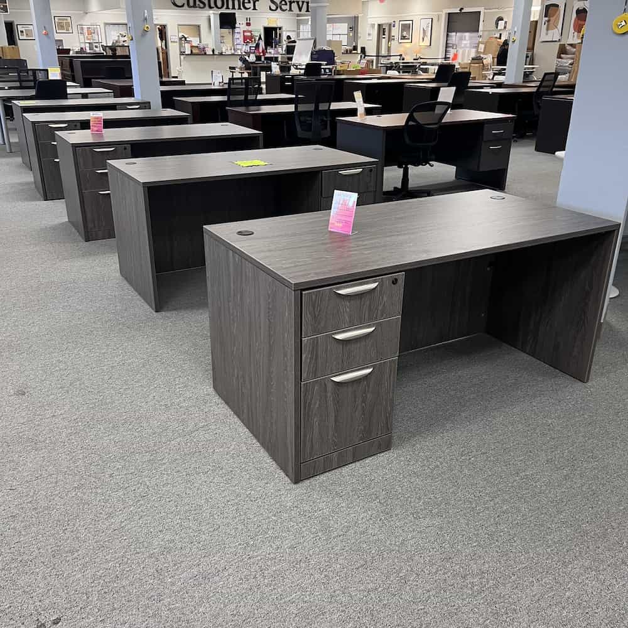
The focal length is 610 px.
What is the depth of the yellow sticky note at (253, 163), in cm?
364.3
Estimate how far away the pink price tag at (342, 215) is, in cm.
223.0
